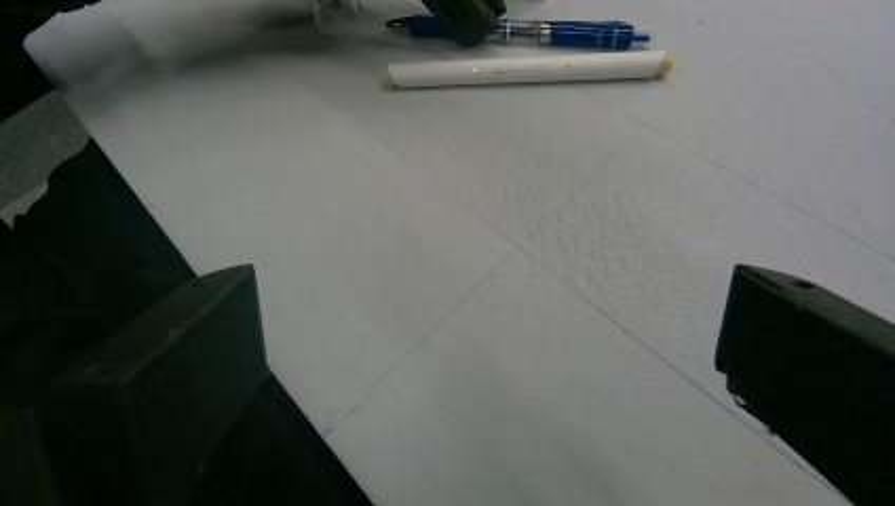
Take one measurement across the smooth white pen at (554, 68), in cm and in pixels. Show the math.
Actual size ≈ 14.4 cm
Endpoints: (389, 76), (671, 63)
Apparent size = √((671 − 389)² + (76 − 63)²) = 282 px
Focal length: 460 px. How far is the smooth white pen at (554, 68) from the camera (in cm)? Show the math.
Distance = focal length × actual size ÷ apparent size = 460 × 14.4 ÷ 282 = 23.5 cm
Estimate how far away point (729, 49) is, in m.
0.239
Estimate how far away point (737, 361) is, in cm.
8.7
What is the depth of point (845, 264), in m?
0.177
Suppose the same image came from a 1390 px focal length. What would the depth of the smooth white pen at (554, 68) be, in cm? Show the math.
Distance = focal length × actual size ÷ apparent size = 1390 × 14.4 ÷ 282 = 71.0 cm
